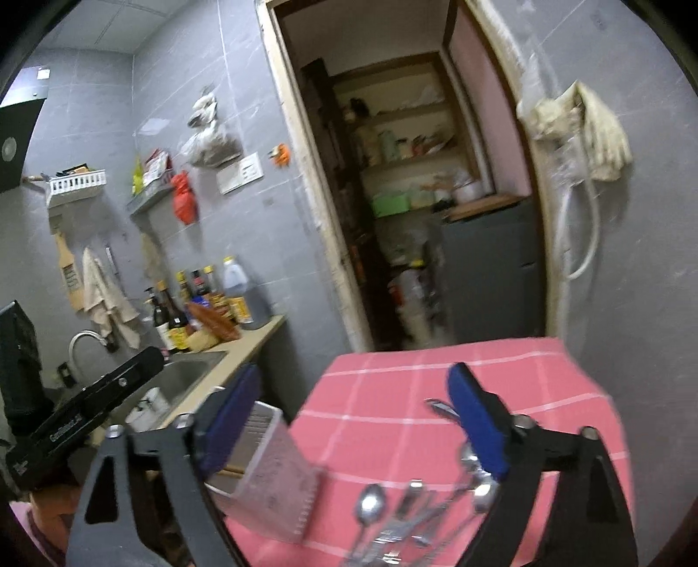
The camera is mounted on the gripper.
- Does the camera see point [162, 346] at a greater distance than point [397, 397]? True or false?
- true
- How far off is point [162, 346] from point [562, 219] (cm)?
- 140.2 centimetres
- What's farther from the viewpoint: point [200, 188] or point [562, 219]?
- point [200, 188]
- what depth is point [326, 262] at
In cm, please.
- 82.5 centimetres
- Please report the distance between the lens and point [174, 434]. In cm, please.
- 6.4 centimetres
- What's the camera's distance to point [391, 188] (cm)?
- 193.0 centimetres
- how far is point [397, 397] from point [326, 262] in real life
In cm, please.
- 52.2 centimetres
